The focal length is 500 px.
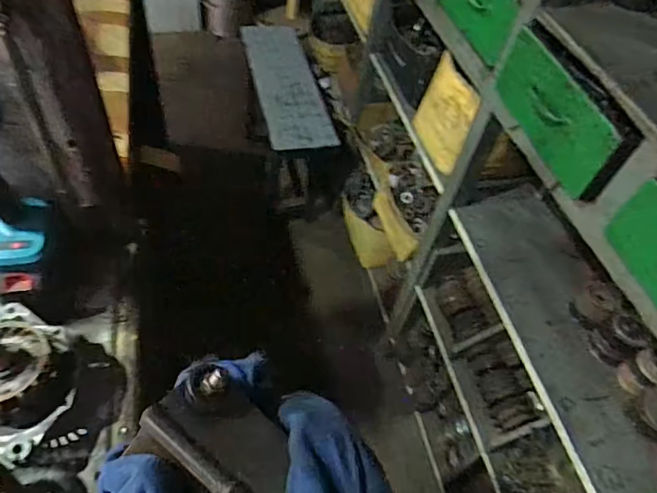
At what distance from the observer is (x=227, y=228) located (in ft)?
6.537

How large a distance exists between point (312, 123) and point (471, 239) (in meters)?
0.738

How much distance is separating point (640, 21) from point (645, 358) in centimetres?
51.9

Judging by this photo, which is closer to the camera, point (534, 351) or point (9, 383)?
point (9, 383)

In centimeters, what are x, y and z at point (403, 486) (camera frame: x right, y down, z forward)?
(20.4, 67.7, 144.4)

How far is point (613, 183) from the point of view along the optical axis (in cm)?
66.7

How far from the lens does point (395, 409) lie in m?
1.510

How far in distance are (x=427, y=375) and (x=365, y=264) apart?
446 mm

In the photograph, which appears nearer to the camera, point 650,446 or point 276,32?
point 650,446

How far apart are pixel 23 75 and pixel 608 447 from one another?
0.991m

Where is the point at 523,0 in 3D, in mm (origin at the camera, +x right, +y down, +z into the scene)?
(298, -381, 807)

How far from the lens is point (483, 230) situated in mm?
1090

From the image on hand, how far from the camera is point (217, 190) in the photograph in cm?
198.4

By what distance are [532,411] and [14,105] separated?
102.7 centimetres

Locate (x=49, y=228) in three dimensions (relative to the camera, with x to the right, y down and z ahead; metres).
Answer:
(-0.342, -0.022, 0.590)

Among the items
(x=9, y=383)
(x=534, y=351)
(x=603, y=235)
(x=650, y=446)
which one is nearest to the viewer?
(x=9, y=383)

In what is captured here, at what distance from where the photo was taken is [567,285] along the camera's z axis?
988 mm

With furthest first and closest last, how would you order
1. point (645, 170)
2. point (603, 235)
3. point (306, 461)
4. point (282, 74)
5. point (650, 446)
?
point (282, 74) > point (650, 446) > point (603, 235) > point (645, 170) > point (306, 461)

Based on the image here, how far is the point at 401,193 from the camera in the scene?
1.404 m

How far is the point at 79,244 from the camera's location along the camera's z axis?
2.019 ft

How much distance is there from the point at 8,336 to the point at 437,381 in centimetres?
110.9

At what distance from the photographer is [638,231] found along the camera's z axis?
63.2 centimetres

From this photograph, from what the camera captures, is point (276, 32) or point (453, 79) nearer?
point (453, 79)
